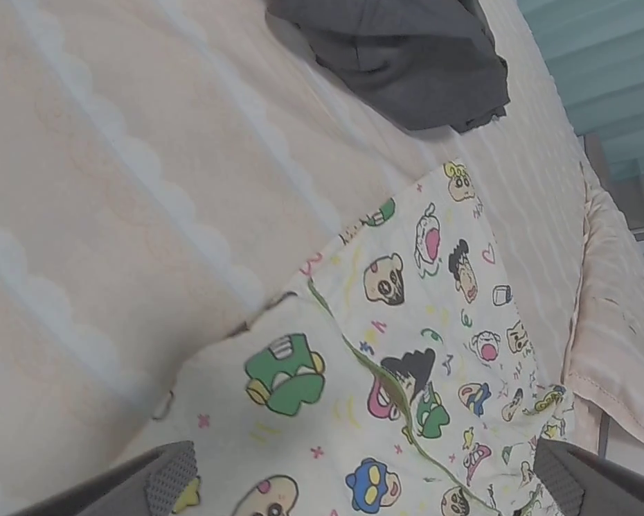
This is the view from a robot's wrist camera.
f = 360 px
Query: Between the surface at column 78, row 449 and the surface at column 373, row 110, what's closest to the camera?
Result: The surface at column 78, row 449.
Query: Of the surface at column 75, row 227 and the surface at column 346, row 227, which one is farther from the camera?
Result: The surface at column 346, row 227.
Query: Distance of the surface at column 531, row 400 relative to the surface at column 78, row 449?
Result: 47.0 centimeters.
Query: how far is the surface at column 75, row 227 from the surface at column 373, row 110 in real life
Result: 23.9 centimeters.
Query: How far away from the viewer does the surface at column 371, row 87 sit?
Result: 26.8 centimeters.
Query: At what distance from the camera does the surface at column 250, row 78 appear?
Result: 21.5 centimeters.
Query: How far from the camera would you say the surface at column 531, row 400 is?
Result: 39.2 centimeters.
